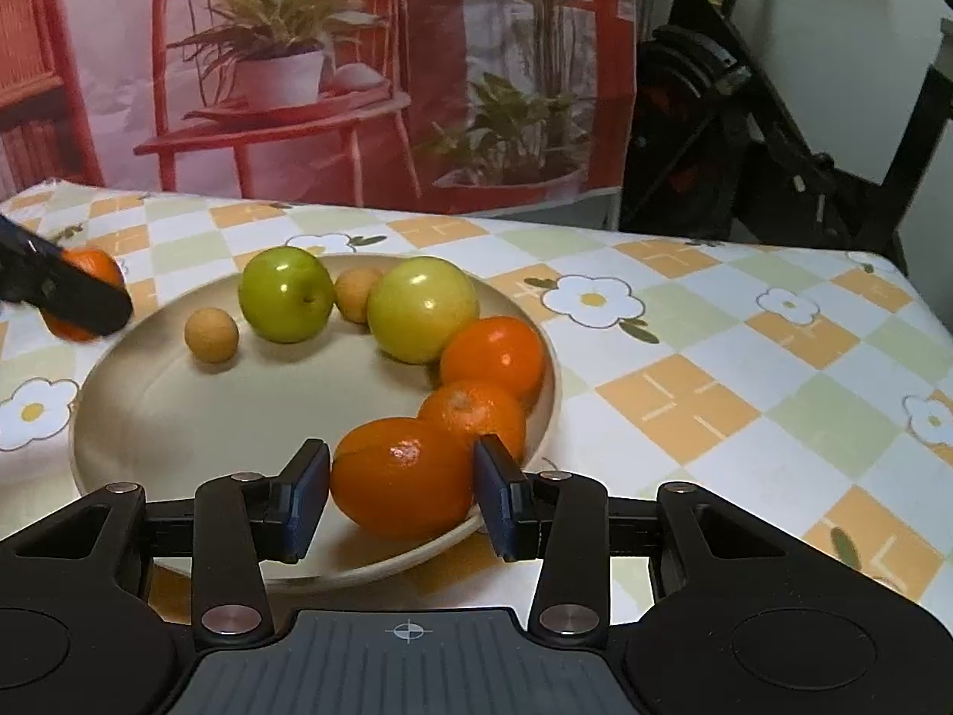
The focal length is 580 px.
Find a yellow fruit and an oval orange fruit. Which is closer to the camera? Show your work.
Yellow fruit: pixel (353, 284), depth: about 27.5 cm
Oval orange fruit: pixel (400, 475), depth: about 13.7 cm
Depths: 13.7 < 27.5
Closer: oval orange fruit
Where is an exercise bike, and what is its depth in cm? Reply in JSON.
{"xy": [720, 152], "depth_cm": 99.7}
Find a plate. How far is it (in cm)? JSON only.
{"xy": [169, 423], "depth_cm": 23.0}
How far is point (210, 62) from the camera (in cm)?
78.4
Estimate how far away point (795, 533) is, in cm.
15.9
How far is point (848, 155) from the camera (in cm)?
92.3
